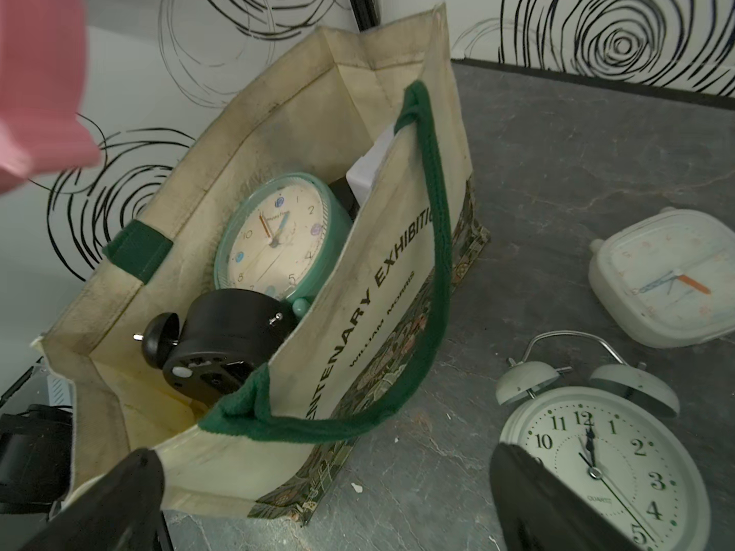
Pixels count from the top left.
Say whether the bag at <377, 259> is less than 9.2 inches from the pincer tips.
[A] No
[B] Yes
[B]
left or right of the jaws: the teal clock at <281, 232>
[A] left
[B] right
[A]
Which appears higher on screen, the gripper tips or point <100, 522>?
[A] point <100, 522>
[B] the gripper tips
[B]
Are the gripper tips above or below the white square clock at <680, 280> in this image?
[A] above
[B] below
[B]
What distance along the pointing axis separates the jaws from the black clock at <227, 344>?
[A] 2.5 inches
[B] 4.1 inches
[B]
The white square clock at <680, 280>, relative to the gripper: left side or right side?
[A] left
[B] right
[B]
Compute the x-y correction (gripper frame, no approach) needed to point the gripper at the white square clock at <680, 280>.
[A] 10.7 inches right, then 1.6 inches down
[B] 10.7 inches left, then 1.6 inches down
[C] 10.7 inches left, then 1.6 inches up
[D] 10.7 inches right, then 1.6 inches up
[A]
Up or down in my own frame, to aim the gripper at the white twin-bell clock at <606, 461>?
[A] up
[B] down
[B]
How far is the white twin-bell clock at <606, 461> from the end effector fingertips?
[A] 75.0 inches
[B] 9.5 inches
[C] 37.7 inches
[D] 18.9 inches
[B]
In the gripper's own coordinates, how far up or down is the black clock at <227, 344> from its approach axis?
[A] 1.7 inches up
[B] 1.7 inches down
[B]
